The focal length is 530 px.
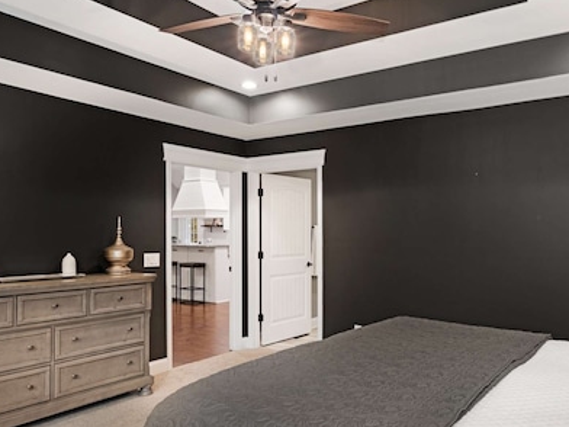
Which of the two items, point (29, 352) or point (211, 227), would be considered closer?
point (29, 352)

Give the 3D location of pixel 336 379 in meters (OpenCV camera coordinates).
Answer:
(0.19, 0.61, 1.89)

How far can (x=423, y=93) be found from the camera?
3.93 meters

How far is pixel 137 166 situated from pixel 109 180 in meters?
0.30

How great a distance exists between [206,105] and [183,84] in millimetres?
301

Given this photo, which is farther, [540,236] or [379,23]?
[540,236]

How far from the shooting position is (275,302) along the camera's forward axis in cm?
584

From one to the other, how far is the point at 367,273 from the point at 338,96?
164cm

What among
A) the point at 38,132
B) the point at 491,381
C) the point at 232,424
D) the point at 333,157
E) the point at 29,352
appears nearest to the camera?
the point at 232,424

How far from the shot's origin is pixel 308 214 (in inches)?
249

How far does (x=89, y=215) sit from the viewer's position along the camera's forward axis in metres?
4.35

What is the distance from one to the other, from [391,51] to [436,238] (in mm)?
1644

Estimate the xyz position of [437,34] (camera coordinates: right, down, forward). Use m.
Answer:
(1.00, -1.17, 3.41)

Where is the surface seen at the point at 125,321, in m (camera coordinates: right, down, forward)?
(-1.18, 0.81, 4.00)

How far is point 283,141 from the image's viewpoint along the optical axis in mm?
5528

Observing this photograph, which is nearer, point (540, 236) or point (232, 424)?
point (232, 424)

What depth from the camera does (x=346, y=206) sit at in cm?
505

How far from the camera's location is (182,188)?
32.5ft

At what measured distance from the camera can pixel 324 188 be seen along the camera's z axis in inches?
205

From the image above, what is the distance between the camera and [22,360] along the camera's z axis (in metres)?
3.40

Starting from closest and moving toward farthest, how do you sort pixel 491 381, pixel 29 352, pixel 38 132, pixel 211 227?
1. pixel 491 381
2. pixel 29 352
3. pixel 38 132
4. pixel 211 227

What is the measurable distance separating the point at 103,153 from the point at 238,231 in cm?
170

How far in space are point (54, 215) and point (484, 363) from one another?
333cm
